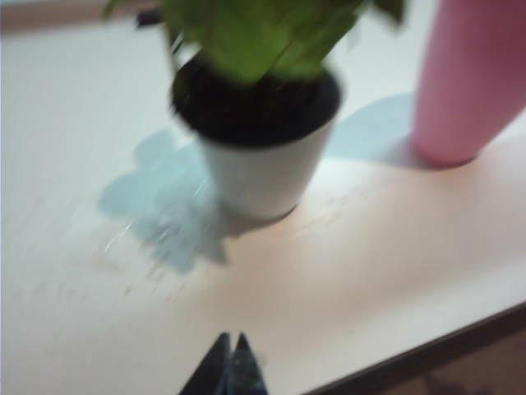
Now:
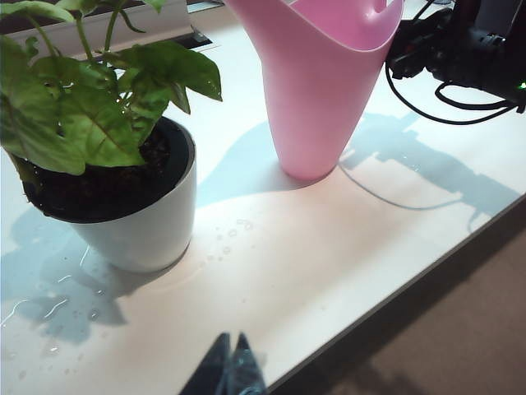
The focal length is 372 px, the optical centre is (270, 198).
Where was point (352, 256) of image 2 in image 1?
[482, 254]
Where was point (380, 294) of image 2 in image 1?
[512, 303]
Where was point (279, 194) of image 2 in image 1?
[404, 172]
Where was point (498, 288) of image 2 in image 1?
out of view
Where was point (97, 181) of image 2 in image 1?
[237, 109]
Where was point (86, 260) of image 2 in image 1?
[200, 193]
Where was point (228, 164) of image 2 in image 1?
[350, 128]
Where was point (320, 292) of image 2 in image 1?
[440, 285]
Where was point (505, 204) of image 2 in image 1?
out of view
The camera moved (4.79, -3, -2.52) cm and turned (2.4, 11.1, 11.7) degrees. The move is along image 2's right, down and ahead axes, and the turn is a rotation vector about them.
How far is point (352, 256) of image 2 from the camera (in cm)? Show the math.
In image 1: (482, 254)
Lens distortion: small
Without the rotation = (482, 254) rotated by (-2.4, -11.1, -11.7) degrees = (404, 231)
Disparity in x = 404 − 352 = 52 px
Pixels from centre = 404 − 270 = 134 px
Depth = (focal length × move right − pixels from centre × move ahead) / disparity = (372 × 4.79 − 134 × (-2.52)) / 52 = (1781.88 − (-337.68)) / 52 = 2119.56 / 52 = 40.8 cm
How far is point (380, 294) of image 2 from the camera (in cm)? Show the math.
In image 1: (512, 303)
Lens distortion: small
Without the rotation = (512, 303) rotated by (-2.4, -11.1, -11.7) degrees = (438, 268)
Disparity in x = 438 − 380 = 58 px
Pixels from centre = 438 − 270 = 168 px
Depth = (focal length × move right − pixels from centre × move ahead) / disparity = (372 × 4.79 − 168 × (-2.52)) / 58 = (1781.88 − (-423.36)) / 58 = 2205.24 / 58 = 38.0 cm
